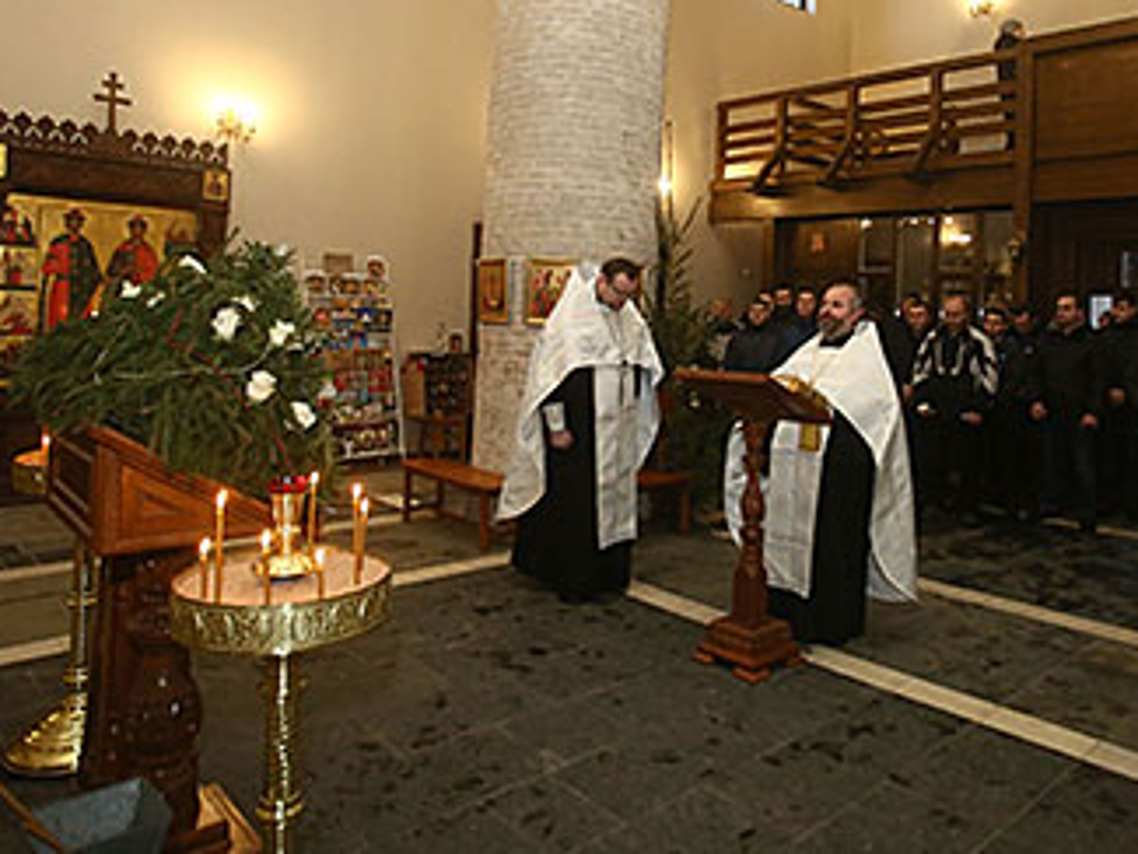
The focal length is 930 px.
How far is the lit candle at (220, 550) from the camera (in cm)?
236.5
